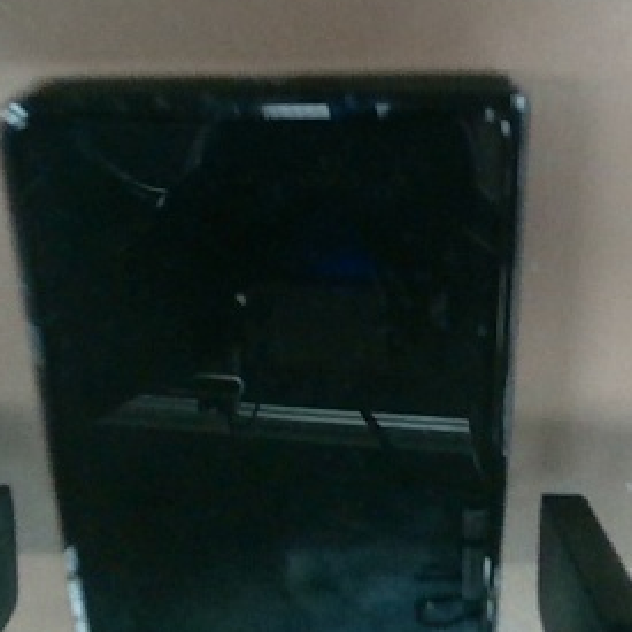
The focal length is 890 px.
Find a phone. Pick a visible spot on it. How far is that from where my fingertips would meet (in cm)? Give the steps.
Where the fingertips would meet: at (287, 513), depth ≈ 16.4 cm
Phone: at (272, 394), depth ≈ 12.9 cm
Ahead = object depth − fingertip depth = 12.9 − 16.4 = -3.5 cm
Right of the fingertips ≈ 0.0 cm
Down from the fingertips ≈ -3.0 cm
Total distance = √(ahead² + right² + down²) = √((-3.5)² + 0.0² + (-3.0)²) = 4.6 cm
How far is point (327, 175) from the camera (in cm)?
11.7
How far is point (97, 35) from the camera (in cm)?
12.4
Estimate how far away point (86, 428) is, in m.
0.132
